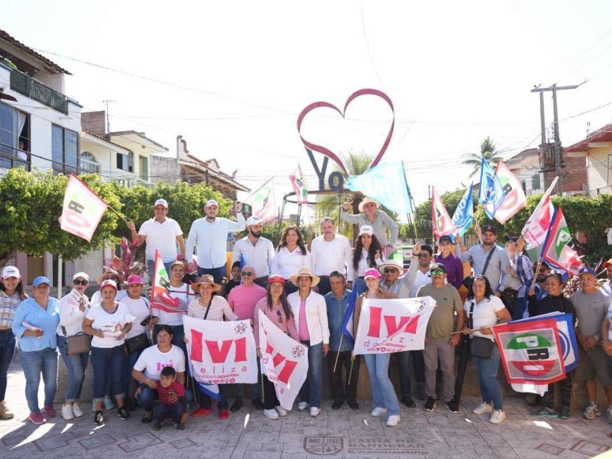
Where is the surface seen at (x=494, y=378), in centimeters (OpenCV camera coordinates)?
(230, 182, 586)

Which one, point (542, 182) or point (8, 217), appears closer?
point (8, 217)

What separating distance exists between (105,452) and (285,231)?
344 centimetres

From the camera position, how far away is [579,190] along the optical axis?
34426 mm

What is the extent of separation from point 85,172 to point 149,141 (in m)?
8.81

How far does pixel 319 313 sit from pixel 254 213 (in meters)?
4.33

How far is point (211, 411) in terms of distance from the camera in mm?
6225

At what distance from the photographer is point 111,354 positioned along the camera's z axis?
5.99 meters

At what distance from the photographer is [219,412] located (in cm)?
609

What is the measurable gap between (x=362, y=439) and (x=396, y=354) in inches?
60.3

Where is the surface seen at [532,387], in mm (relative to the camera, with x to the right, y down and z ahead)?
(2687, 1877, 5673)

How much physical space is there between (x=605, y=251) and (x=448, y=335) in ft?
55.5

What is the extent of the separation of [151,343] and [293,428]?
222 centimetres

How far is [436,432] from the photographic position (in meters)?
5.41

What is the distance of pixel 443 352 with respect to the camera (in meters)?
6.03

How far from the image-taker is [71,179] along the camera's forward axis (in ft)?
23.4

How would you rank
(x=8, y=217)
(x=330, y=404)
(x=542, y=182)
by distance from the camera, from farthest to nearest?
(x=542, y=182), (x=8, y=217), (x=330, y=404)

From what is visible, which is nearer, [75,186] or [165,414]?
[165,414]

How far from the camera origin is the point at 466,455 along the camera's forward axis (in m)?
4.81

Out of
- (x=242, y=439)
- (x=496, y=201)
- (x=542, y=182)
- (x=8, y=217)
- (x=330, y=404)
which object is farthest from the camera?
(x=542, y=182)

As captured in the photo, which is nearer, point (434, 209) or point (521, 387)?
point (521, 387)

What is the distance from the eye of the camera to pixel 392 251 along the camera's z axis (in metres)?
7.58

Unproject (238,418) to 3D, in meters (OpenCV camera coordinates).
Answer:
(-0.84, 2.35, 5.98)
